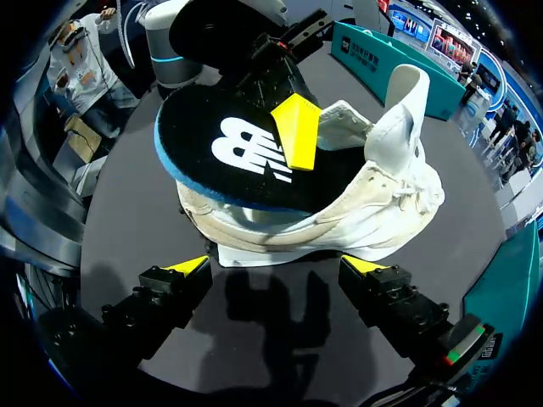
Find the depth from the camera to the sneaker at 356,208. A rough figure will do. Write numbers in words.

ten centimetres

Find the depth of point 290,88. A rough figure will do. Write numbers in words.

nine centimetres

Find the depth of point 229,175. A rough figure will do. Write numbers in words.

seven centimetres

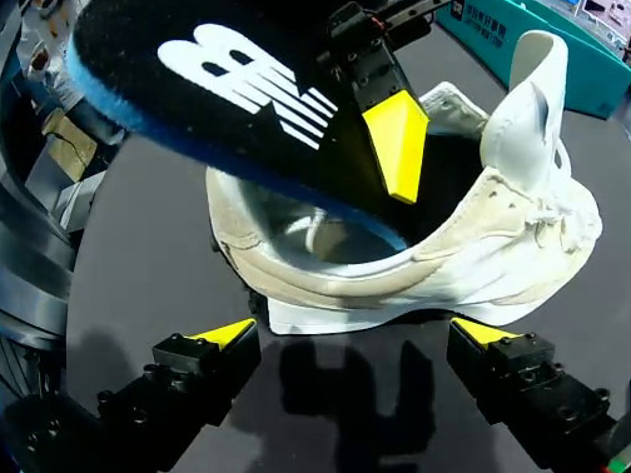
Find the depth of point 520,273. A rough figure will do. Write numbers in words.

twelve centimetres

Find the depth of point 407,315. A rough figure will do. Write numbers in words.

seventeen centimetres

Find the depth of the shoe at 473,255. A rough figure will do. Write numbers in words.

ten centimetres

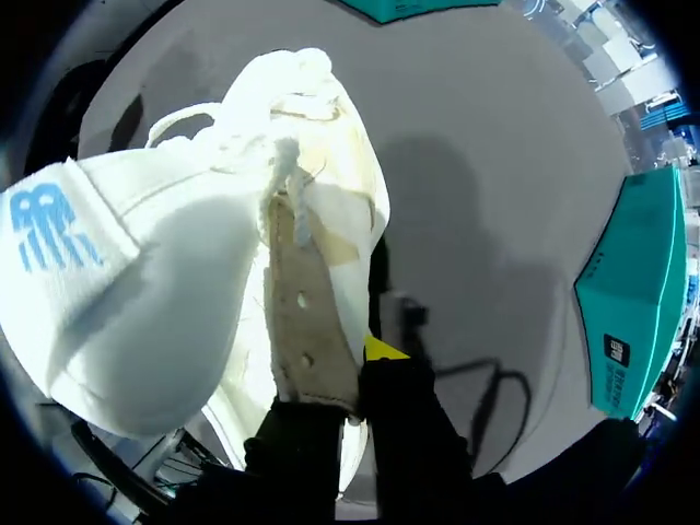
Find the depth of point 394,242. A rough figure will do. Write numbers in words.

twenty centimetres

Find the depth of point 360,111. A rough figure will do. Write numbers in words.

nineteen centimetres

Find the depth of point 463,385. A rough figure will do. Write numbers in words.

twenty centimetres

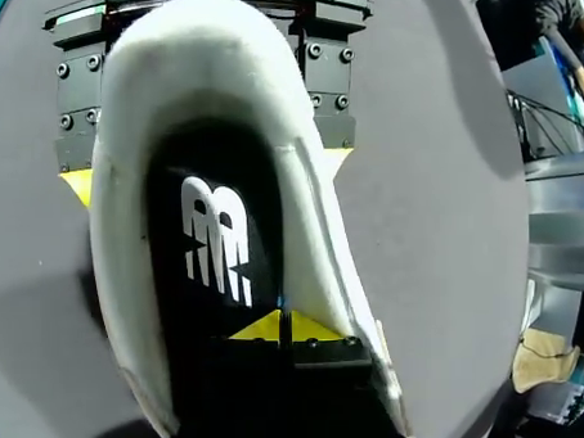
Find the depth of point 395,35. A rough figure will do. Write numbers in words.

twenty centimetres

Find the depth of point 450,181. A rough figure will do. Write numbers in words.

twenty-one centimetres

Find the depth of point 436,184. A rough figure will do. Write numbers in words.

twenty centimetres

